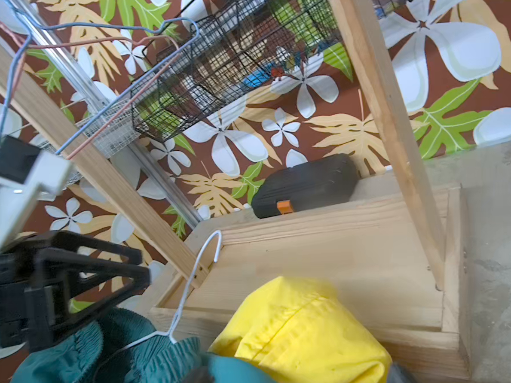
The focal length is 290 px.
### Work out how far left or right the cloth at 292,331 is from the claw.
left by 0.3 centimetres

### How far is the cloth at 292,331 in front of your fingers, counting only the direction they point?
10.8 centimetres

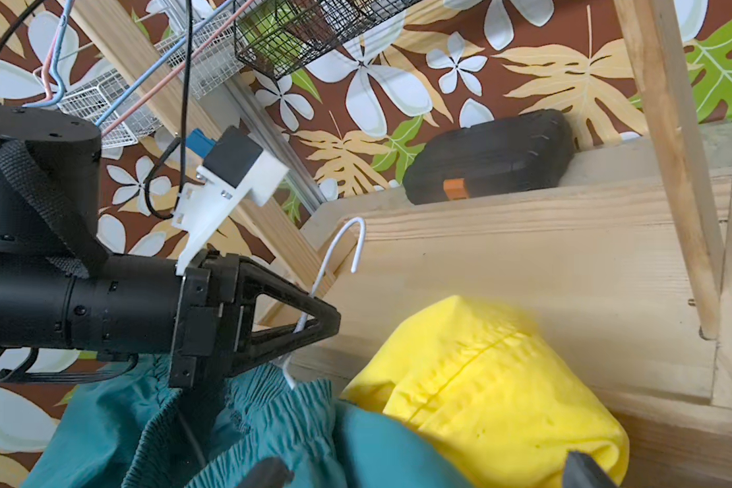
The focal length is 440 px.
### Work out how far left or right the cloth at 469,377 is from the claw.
right by 2.4 centimetres

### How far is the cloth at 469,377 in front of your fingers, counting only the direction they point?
11.6 centimetres

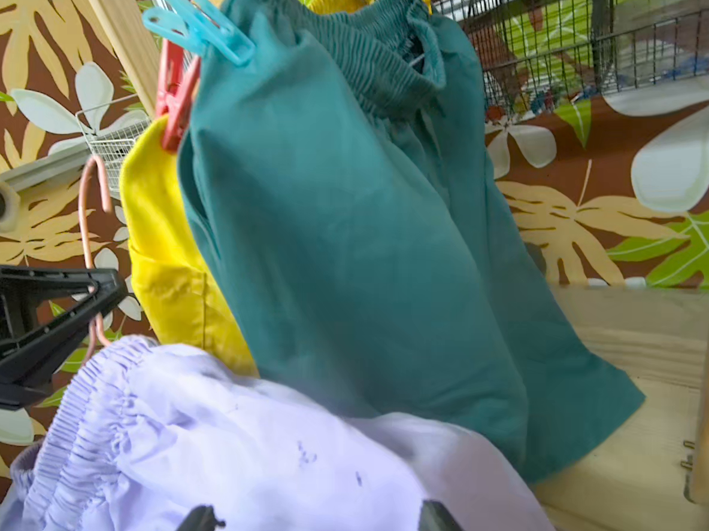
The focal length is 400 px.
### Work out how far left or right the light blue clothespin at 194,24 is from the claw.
left by 5.2 centimetres

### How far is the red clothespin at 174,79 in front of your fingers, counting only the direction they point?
17.8 centimetres

